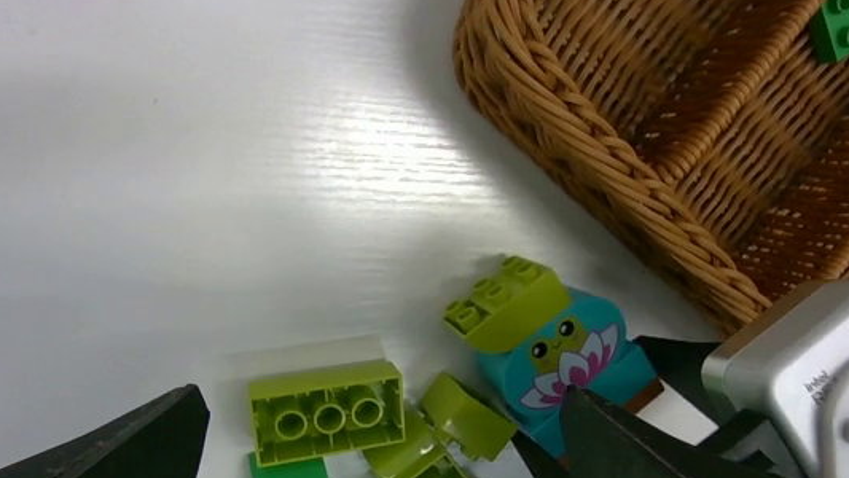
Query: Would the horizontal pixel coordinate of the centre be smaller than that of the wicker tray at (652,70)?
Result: yes
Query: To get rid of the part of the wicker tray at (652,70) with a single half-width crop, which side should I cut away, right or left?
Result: right
